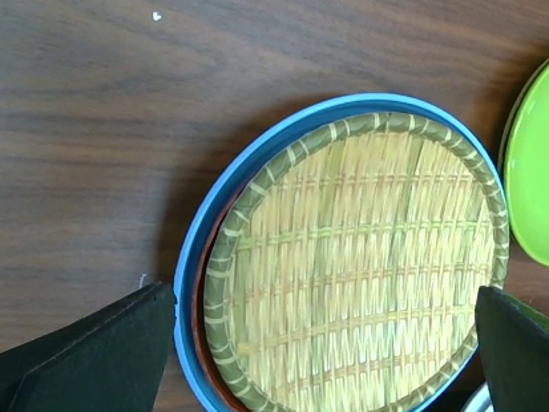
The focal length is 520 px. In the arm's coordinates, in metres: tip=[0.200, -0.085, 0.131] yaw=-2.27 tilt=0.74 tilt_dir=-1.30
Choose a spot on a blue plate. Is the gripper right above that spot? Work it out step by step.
Blue plate: at (186, 285)
Spot straight below the gripper: (234, 218)
Gap right in the image ≈ -0.022 m
Gap up in the image ≈ -0.029 m
Image right, in the arm's axes = (cos(yaw), sin(yaw)) = (cos(-2.27), sin(-2.27)) = (-0.644, -0.765)
Image up, in the arm's axes = (-sin(yaw), cos(yaw)) = (0.765, -0.644)
Move = gap right * image right + gap up * image up = -0.022 * (-0.644, -0.765) + (-0.029) * (0.765, -0.644) = (-0.008, 0.036) m
Goal = tip + move = (0.200, -0.085) + (-0.008, 0.036) = (0.192, -0.049) m
Length of the move = sqrt((-0.008)^2 + 0.036^2) = 0.037 m
Lined up (within 0.02 m)? 0.037 >= 0.02, so no
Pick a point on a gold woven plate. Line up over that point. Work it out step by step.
Gold woven plate: at (358, 271)
Spot straight below the gripper: (234, 218)
Gap right in the image ≈ 0.068 m
Gap up in the image ≈ -0.041 m
Image right, in the arm's axes = (cos(yaw), sin(yaw)) = (cos(-2.27), sin(-2.27)) = (-0.644, -0.765)
Image up, in the arm's axes = (-sin(yaw), cos(yaw)) = (0.765, -0.644)
Move = gap right * image right + gap up * image up = 0.068 * (-0.644, -0.765) + (-0.041) * (0.765, -0.644) = (-0.075, -0.026) m
Goal = tip + move = (0.200, -0.085) + (-0.075, -0.026) = (0.125, -0.111) m
Length of the move = sqrt((-0.075)^2 + (-0.026)^2) = 0.079 m
Lined up before moving (within 0.02 m)? 0.079 >= 0.02, so no
